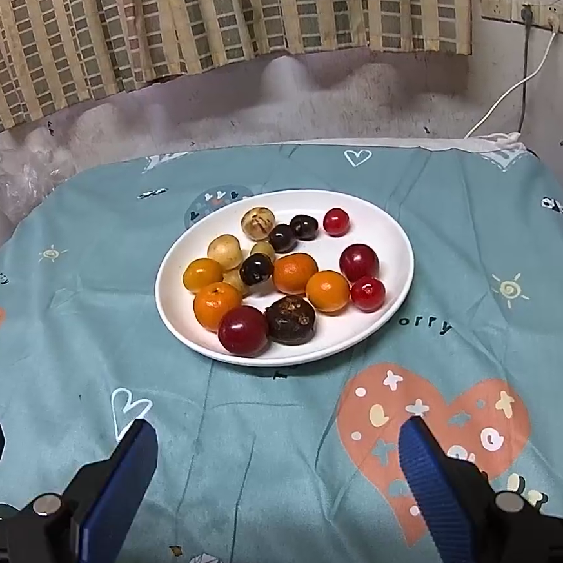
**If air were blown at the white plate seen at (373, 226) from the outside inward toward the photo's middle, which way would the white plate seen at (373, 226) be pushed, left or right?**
Left

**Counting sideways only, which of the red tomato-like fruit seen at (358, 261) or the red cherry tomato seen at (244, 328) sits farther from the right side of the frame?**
The red cherry tomato

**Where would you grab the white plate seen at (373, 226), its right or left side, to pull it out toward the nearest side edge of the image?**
Right

